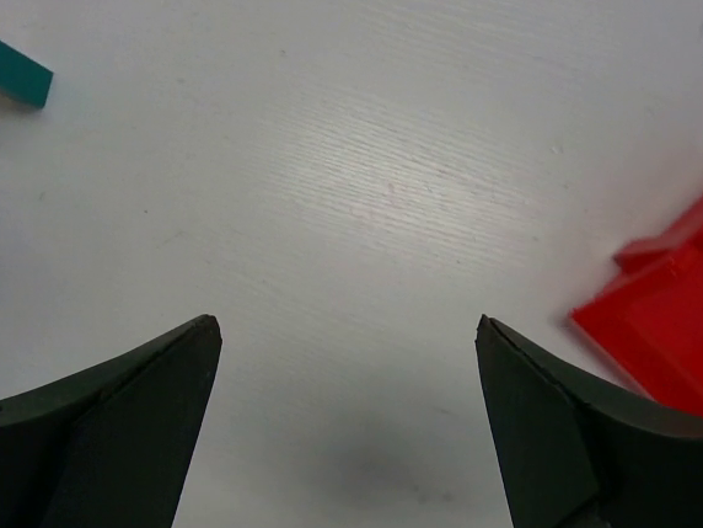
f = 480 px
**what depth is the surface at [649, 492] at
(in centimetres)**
5.8

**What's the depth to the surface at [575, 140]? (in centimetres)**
29.4

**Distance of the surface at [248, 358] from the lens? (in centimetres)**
31.0

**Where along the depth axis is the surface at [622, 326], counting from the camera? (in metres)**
0.244

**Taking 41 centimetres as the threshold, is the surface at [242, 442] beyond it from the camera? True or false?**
false

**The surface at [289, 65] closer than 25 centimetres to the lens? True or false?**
false

